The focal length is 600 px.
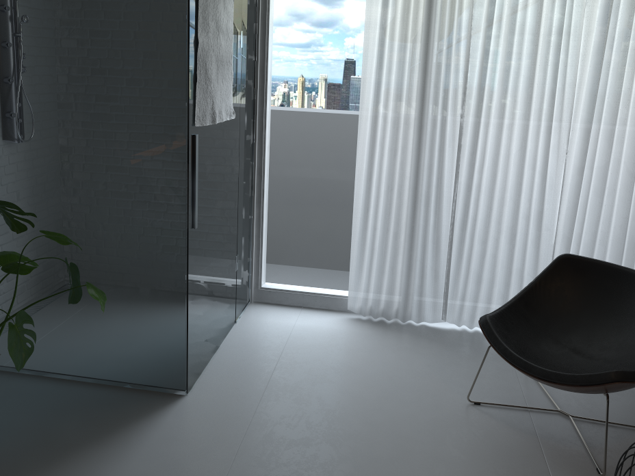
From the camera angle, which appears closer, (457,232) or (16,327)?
(16,327)

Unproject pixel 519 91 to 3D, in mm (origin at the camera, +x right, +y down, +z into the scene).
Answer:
(1182, -857, 3488)

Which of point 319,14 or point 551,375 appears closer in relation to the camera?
point 551,375

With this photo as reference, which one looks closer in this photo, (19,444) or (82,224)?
(19,444)

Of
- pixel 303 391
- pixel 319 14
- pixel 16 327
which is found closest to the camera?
pixel 16 327

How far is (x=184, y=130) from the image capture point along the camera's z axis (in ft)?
8.69

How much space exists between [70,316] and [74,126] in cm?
94

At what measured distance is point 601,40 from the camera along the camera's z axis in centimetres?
328

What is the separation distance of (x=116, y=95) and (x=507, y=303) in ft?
7.10

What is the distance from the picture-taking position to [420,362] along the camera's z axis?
11.4 ft

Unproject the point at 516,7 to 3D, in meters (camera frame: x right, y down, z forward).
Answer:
(1.11, -1.28, 3.29)

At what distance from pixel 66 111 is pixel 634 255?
321 cm

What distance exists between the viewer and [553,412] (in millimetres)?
3045

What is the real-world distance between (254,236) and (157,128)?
4.75 ft

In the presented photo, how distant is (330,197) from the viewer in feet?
12.9

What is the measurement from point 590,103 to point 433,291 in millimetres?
1436

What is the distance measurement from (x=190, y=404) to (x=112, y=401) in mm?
369

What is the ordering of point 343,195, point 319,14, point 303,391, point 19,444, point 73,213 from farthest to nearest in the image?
1. point 343,195
2. point 319,14
3. point 303,391
4. point 73,213
5. point 19,444

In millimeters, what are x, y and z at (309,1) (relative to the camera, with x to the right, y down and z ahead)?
(-48, -1452, 3601)

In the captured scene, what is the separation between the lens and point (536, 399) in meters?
3.14

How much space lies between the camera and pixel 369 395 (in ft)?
10.2

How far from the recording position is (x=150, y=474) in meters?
2.46

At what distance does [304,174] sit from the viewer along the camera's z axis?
12.8 ft
